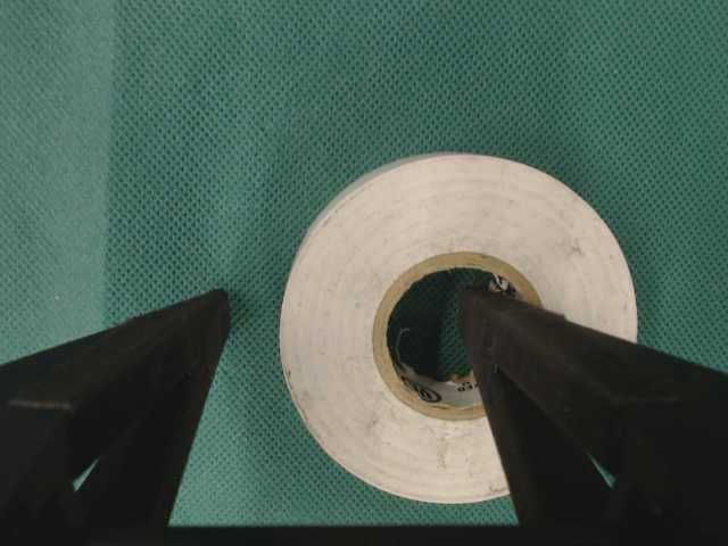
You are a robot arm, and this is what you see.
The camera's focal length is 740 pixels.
point [286, 32] depth from viewpoint: 14.7 centimeters
nearer the camera, point [612, 457] or point [315, 420]: point [612, 457]
point [569, 208] range from camera: 14.2 centimeters
dist point [315, 420] to point [288, 261]: 3.4 centimeters
depth reading for point [124, 481]: 12.0 centimeters
real distance point [612, 457] to point [437, 303]: 7.7 centimeters
range to point [288, 261]: 15.8 centimeters
distance point [569, 208] to point [124, 481]: 9.4 centimeters
